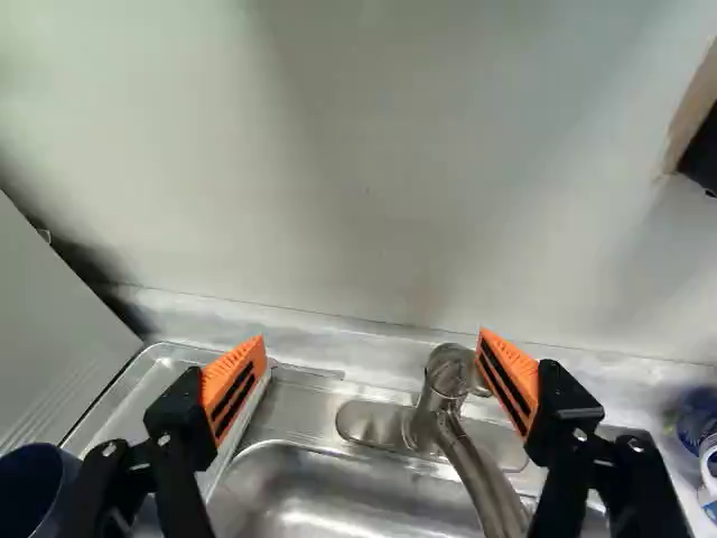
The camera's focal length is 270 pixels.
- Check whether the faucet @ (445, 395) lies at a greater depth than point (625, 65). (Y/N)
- Y
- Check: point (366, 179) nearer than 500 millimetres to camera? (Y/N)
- Y
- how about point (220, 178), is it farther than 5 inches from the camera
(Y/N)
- Y
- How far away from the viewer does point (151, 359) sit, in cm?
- 45.3 centimetres
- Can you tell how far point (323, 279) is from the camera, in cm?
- 36.5 centimetres
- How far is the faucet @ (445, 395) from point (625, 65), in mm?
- 288 millimetres
